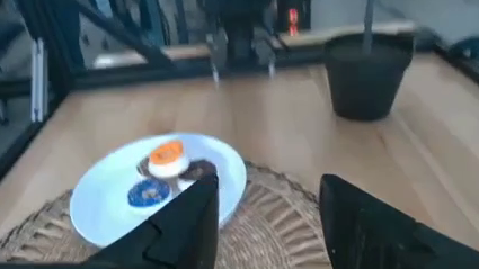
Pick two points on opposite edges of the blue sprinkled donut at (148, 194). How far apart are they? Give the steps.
Physical size ≈ 4.7 cm
Opposite edges: (127, 199), (169, 186)
Size in the image = √((169 − 127)² + (199 − 186)²) = 44 px
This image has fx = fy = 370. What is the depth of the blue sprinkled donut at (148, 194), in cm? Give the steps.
Distance from the camera = focal length × physical size / size in the image = 370 × 4.7 / 44 = 39.5 cm
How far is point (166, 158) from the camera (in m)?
0.408
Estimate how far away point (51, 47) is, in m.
0.692
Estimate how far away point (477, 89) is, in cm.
56.1
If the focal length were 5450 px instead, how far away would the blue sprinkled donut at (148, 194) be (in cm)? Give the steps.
Distance from the camera = focal length × physical size / size in the image = 5450 × 4.7 / 44 = 582.2 cm
